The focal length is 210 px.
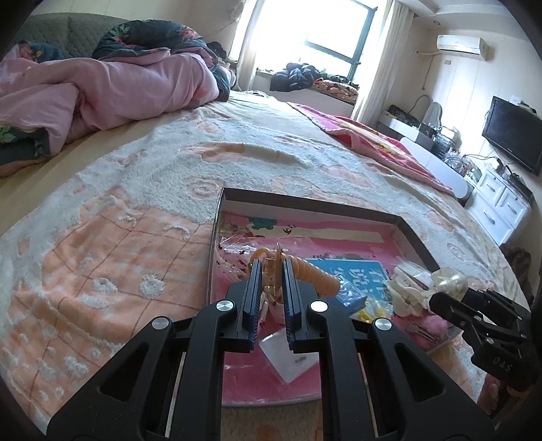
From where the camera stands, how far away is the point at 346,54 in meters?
2.422

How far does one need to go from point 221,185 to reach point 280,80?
2537mm

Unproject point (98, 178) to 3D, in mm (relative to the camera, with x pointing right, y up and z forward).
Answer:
(-276, 60, 248)

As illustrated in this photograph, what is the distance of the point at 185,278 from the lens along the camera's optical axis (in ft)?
0.592

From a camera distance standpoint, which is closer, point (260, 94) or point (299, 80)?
point (260, 94)

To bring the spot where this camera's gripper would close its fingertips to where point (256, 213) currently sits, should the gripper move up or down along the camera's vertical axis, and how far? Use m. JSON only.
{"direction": "up", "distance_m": 0.039}

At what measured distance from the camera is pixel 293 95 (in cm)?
234.8

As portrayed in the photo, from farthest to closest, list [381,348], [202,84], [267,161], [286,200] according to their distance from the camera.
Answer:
[202,84] → [267,161] → [286,200] → [381,348]

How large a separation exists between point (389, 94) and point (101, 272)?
3306 mm

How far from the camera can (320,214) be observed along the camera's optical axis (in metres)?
0.292

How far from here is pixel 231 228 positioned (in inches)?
9.75

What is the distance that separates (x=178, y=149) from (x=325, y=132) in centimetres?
65.5

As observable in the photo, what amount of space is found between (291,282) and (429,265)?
27.7 cm

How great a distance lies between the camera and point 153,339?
0.055 m

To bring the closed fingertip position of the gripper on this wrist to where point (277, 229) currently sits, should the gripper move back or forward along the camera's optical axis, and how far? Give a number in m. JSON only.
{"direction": "forward", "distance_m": 0.136}

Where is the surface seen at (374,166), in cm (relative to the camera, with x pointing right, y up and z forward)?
(34.7, 16.7, 62.0)

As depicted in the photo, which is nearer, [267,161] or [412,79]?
[267,161]

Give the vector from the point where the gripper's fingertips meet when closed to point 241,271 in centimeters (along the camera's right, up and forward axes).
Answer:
(-2.4, -1.2, 4.0)

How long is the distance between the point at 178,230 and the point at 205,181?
0.402ft

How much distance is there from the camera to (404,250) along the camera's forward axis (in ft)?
0.967

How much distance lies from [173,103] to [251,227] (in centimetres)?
55.4

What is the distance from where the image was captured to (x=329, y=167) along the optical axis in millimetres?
502

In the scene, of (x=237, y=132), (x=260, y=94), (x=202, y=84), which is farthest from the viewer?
(x=260, y=94)

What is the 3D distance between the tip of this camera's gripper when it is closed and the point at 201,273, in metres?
0.093

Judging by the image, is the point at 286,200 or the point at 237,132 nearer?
the point at 286,200

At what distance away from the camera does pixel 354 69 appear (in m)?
2.550

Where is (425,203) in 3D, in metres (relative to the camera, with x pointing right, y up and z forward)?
(0.497, 0.043, 0.535)
